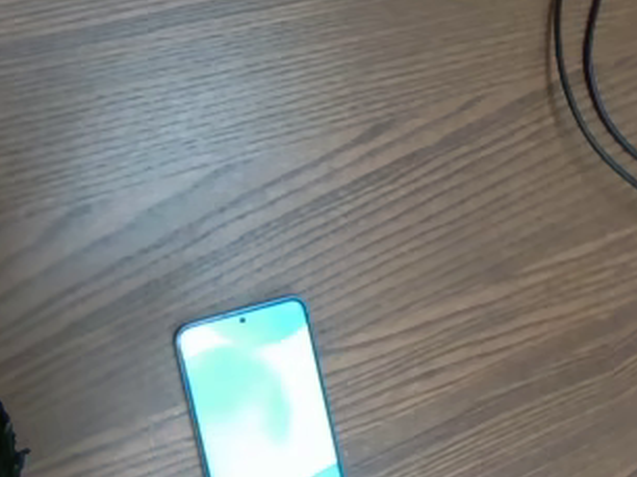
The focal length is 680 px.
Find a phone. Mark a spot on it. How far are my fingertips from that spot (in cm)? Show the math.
Where the fingertips would meet: at (343, 438), depth ≈ 9.5 cm
Phone: at (244, 350), depth ≈ 37.7 cm
Ahead = object depth − fingertip depth = 37.7 − 9.5 = 28.2 cm
Right of the fingertips ≈ -5.8 cm
Down from the fingertips ≈ 5.1 cm
Distance = √(ahead² + right² + down²) = √(28.2² + (-5.8)² + 5.1²) = 29.2 cm
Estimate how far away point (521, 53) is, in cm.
46.4
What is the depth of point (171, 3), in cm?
38.0
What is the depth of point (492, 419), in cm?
44.2
